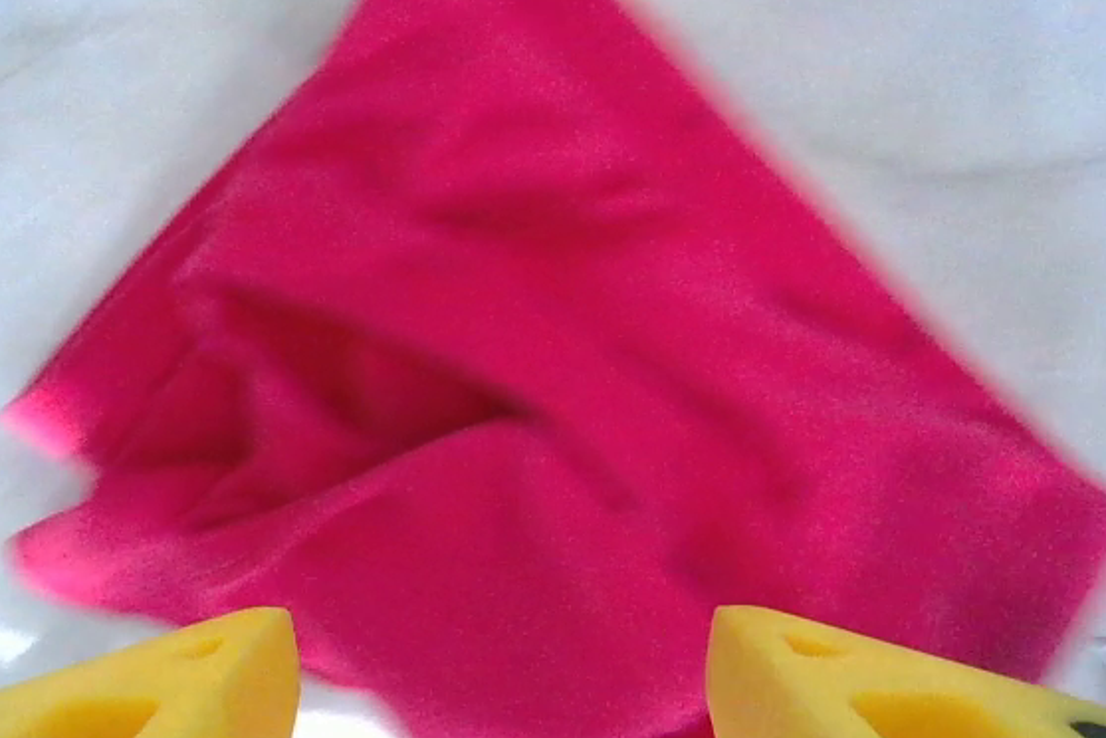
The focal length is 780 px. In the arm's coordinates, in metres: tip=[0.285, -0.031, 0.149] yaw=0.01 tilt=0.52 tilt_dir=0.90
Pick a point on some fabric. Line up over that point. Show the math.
Fabric: at (464, 469)
Spot straight below the gripper: (364, 484)
Gap right in the picture ≈ 0.024 m
Gap up in the picture ≈ 0.002 m
Picture right, in the arm's axes = (cos(yaw), sin(yaw)) = (cos(0.01), sin(0.01)) = (1.000, 0.010)
Picture up, in the arm's axes = (-sin(yaw), cos(yaw)) = (-0.010, 1.000)
Move = gap right × picture right + gap up × picture up = 0.024 × (1.000, 0.010) + 0.002 × (-0.010, 1.000) = (0.024, 0.002) m
Target = tip + move = (0.285, -0.031) + (0.024, 0.002) = (0.309, -0.029) m
Length of the move = √(0.024² + 0.002²) = 0.024 m
Already lined up (within 0.02 m)? 0.024 ≥ 0.02, so no
